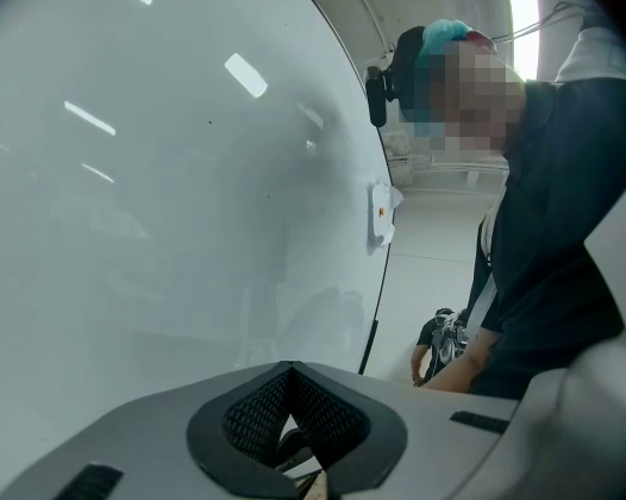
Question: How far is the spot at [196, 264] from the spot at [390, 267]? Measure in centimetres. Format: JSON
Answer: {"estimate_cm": 240.5}

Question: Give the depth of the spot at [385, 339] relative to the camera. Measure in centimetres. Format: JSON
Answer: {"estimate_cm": 188.9}

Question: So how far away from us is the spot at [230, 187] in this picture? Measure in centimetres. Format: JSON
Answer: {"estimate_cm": 14.9}

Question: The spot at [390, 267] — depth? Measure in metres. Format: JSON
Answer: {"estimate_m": 2.255}

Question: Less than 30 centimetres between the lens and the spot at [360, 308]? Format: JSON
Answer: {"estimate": false}

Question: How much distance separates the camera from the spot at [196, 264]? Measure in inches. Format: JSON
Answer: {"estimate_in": 5.0}

